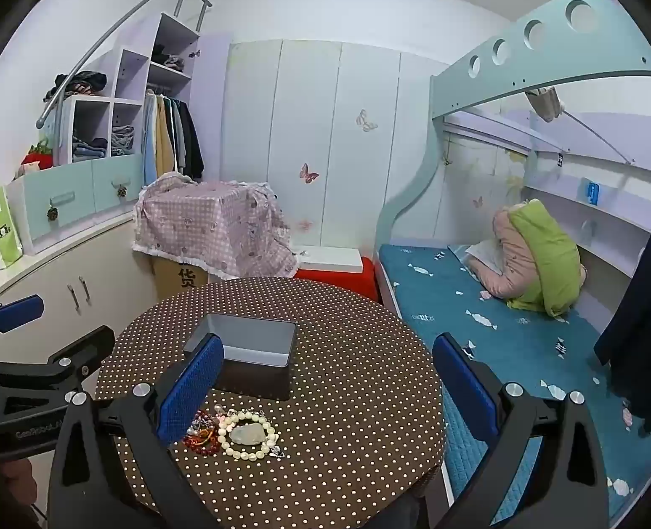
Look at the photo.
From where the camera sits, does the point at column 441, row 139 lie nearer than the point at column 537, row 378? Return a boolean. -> false
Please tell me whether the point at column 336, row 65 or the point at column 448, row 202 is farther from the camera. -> the point at column 448, row 202
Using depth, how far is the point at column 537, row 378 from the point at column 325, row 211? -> 1.53 m
